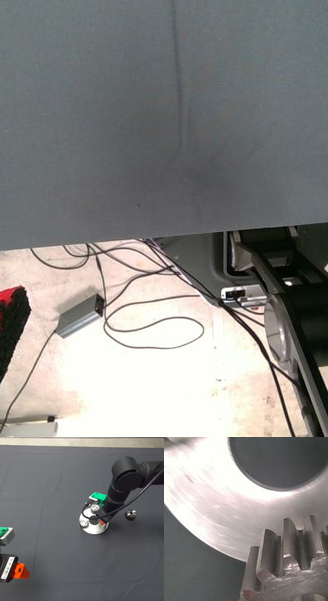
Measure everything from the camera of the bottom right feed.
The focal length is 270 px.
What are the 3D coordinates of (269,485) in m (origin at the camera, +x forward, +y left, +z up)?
(0.137, -0.012, 0.017)

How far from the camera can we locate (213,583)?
0.168 meters

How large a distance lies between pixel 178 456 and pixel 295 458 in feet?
0.179

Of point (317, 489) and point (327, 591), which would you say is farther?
point (317, 489)

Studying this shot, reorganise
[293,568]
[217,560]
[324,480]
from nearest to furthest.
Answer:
[293,568] < [324,480] < [217,560]

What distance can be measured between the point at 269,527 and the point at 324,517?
1.09 inches

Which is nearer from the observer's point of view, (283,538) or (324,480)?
(283,538)

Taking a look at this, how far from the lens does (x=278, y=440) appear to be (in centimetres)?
12.9

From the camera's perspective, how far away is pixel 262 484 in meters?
0.136

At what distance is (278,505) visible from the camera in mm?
135

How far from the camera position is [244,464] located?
0.447 feet

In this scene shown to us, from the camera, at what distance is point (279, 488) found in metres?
0.136

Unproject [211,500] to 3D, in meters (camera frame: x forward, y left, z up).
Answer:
(0.139, 0.017, 0.009)

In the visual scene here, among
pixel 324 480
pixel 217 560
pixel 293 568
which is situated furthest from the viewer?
pixel 217 560

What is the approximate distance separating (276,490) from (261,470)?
0.012 m

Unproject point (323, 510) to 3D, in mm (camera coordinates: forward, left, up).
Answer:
(131, -38, 4)

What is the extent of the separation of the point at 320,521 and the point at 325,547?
5.3cm

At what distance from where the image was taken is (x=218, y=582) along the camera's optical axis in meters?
0.167

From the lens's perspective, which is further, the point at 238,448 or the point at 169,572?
the point at 169,572

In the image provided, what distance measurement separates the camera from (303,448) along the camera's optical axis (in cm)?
12.8

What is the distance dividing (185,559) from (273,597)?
0.099m

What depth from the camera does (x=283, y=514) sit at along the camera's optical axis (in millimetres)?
136
